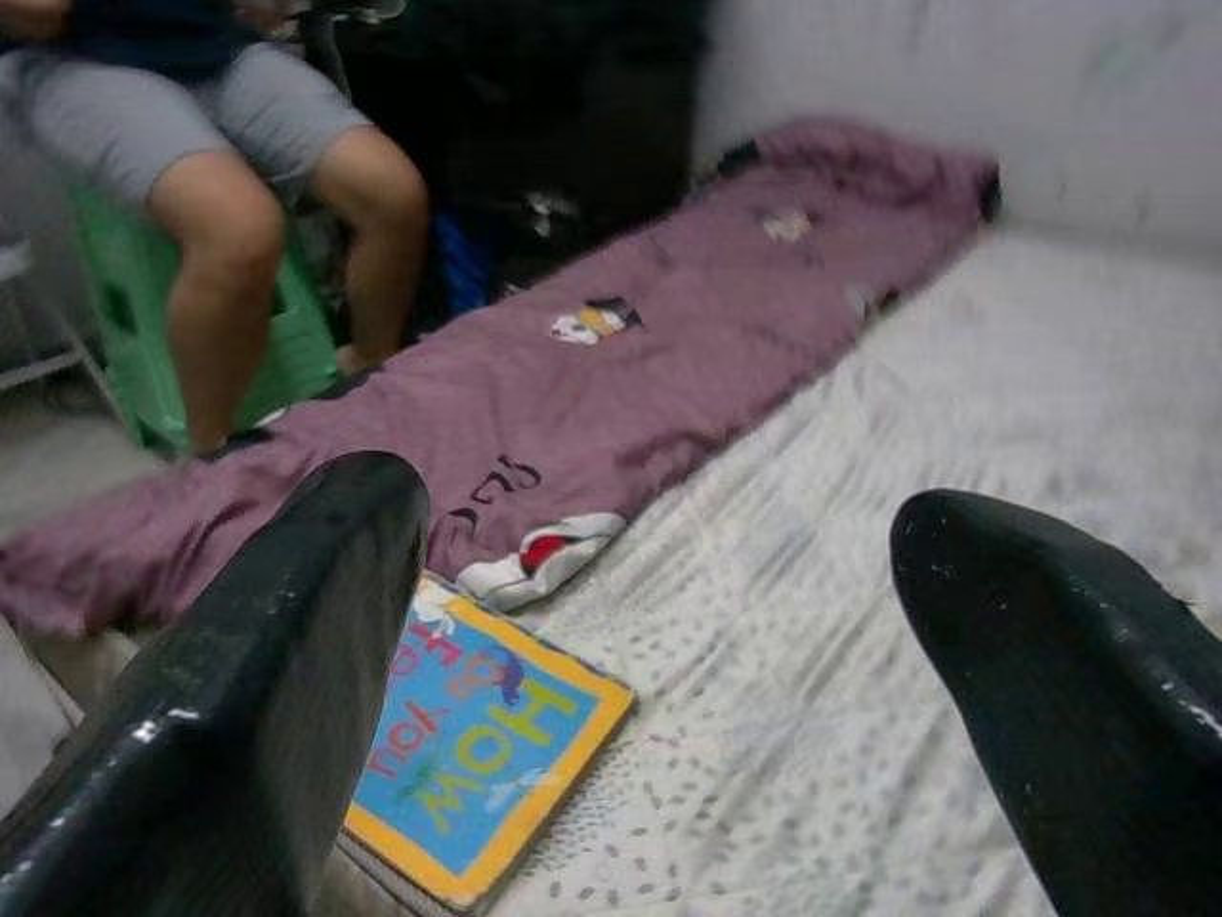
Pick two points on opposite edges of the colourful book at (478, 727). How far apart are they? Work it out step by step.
Real size ≈ 17.0 cm
Edge pixels: (396, 874), (530, 636)
Size in the image = √((530 - 396)² + (874 - 636)²) = 273 px
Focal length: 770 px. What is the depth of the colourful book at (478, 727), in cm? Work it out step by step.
Depth = focal length × real size / size in the image = 770 × 17.0 / 273 = 47.9 cm
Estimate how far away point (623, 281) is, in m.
1.065
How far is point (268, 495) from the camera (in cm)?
59.2
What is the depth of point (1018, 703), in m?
0.077
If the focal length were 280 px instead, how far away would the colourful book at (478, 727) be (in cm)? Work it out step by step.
Depth = focal length × real size / size in the image = 280 × 17.0 / 273 = 17.4 cm
